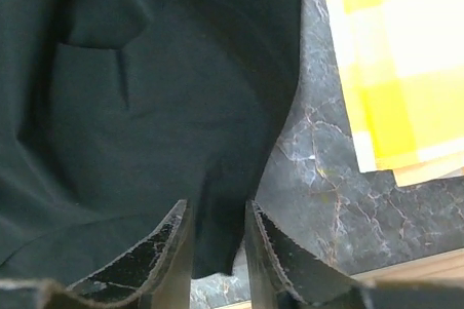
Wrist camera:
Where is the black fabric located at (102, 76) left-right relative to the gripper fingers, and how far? About 5.1 centimetres left.
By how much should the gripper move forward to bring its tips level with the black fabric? Close to 5.8 centimetres.
